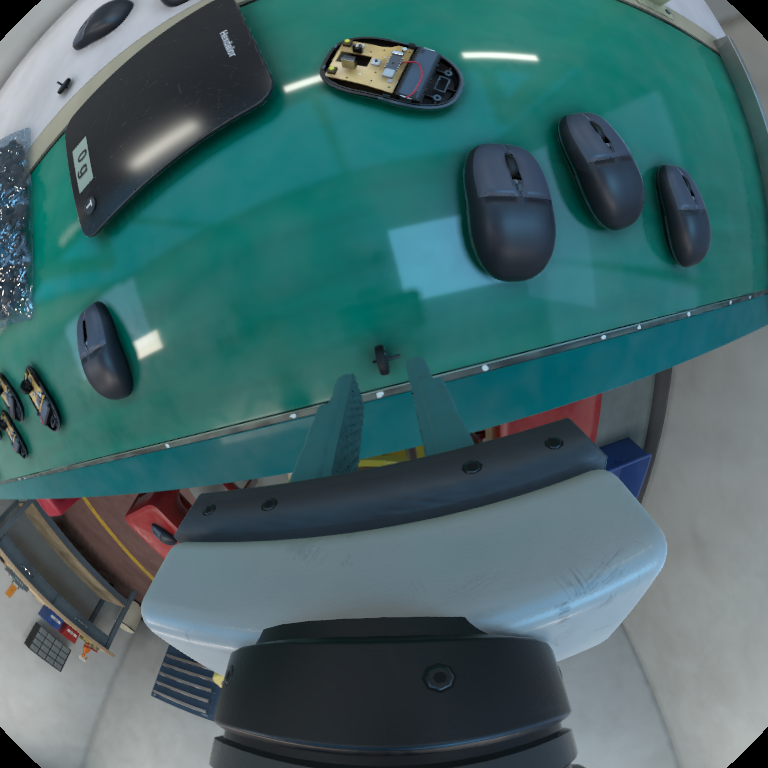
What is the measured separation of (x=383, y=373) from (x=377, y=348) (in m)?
0.018

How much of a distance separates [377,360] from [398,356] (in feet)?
0.058

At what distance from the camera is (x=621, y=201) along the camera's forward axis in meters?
0.156

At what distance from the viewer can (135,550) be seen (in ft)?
5.091

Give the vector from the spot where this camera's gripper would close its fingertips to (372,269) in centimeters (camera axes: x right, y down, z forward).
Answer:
(-0.9, -8.3, 2.7)

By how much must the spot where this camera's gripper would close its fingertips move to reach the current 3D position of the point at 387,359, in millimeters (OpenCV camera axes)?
(2, -18, 39)

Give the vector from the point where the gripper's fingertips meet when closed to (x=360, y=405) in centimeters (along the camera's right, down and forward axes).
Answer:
(-1.4, 1.2, -0.8)

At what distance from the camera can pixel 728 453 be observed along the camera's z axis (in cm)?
62.9

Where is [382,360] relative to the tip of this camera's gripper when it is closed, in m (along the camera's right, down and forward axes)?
(-0.001, -0.017, 0.030)

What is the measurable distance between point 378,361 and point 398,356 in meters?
0.017

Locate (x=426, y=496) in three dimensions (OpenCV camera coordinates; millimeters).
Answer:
(9, 24, 62)

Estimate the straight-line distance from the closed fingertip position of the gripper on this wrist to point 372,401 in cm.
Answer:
6.8

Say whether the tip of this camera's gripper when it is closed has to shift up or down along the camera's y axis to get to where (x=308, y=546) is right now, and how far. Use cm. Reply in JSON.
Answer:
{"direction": "down", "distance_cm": 3.2}

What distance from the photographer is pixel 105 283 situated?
0.667 ft

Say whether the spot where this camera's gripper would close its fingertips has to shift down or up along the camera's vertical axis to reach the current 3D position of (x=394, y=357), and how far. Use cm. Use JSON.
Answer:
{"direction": "up", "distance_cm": 2.0}

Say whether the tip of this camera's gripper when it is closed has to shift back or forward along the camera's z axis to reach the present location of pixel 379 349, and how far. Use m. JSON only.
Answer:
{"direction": "forward", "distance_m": 0.033}

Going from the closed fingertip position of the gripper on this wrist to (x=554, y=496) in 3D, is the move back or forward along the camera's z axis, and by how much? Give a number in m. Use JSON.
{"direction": "back", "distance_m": 0.136}

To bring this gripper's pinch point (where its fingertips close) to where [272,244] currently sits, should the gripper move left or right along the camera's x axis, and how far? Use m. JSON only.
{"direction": "left", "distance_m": 0.083}

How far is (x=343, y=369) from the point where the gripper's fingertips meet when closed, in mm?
66

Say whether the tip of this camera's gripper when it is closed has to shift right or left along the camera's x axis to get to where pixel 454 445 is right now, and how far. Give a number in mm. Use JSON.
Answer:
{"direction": "right", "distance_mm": 21}
